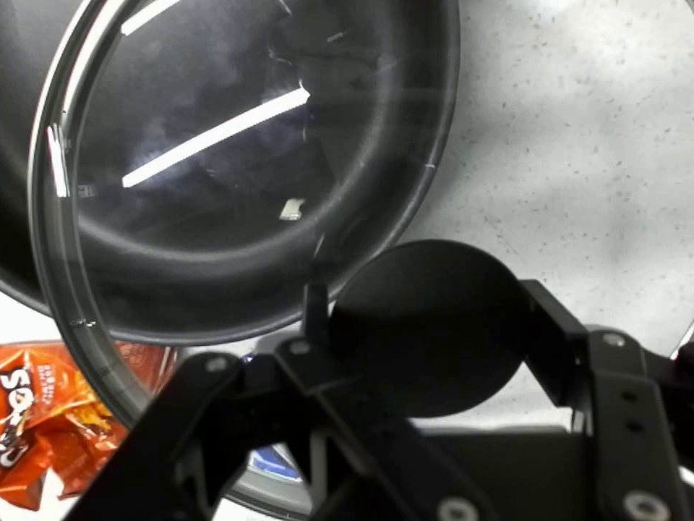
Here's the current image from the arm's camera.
Which is the closer of the two, pixel 548,245 or pixel 16,23? Answer: Pixel 16,23.
Order pixel 290,279 and pixel 379,372 by distance to the camera: which is closest? Answer: Pixel 379,372.
Give me the direct distance from pixel 548,245 to pixel 16,23. Answer in m. Answer: 0.320 m.
Kindly provide the distance between pixel 118,234 and pixel 585,176. Answer in m. Answer: 0.271 m.
What's the z-distance of pixel 118,234 from the camera? Answer in m. Answer: 0.306 m.
